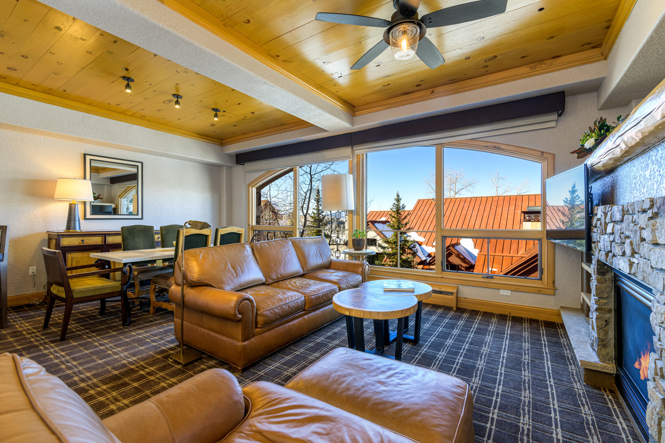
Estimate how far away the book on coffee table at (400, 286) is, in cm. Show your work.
Endpoints: (383, 286), (414, 286)
True span ≈ 27.3 cm
Span in pixels = 414 − 383 = 31 px
Focal length ≈ 300 px
Distance from the camera = focal length × true span / span in pixels = 300 × 27.3 / 31 = 264.2 cm
